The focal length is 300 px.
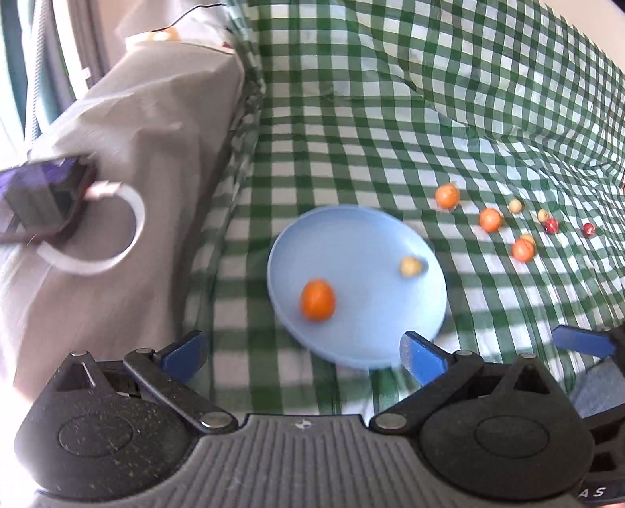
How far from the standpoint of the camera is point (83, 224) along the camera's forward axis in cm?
14.6

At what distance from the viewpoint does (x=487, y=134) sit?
1.851ft

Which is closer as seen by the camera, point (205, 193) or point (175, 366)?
point (175, 366)

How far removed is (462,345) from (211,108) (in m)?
0.411

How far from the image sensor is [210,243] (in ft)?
0.986

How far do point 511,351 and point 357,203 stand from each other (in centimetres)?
28.3

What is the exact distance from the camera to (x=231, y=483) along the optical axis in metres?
0.039

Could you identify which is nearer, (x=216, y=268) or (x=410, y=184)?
(x=216, y=268)

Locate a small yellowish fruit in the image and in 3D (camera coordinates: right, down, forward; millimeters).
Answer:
(411, 266), at (110, 14, 316)

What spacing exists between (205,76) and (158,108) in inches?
4.07

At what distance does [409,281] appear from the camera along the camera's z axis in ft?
1.053

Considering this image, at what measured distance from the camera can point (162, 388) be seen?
68 millimetres

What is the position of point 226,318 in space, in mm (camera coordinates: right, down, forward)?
(-83, 62, 274)

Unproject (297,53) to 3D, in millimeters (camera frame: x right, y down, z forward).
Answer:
(-27, -390, 479)

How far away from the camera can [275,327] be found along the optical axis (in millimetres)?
278

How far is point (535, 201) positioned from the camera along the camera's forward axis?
47.3 centimetres

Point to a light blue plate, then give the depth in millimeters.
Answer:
(366, 323), 290 millimeters

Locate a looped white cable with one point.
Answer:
(140,215)

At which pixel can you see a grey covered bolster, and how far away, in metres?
(126, 163), 0.196 metres

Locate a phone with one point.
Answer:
(43,195)

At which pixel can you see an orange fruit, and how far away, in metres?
(317,300), 0.271 metres

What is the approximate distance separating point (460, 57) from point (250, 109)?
1.505 feet

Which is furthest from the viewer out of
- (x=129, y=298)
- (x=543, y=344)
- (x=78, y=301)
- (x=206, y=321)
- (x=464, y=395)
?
(x=543, y=344)
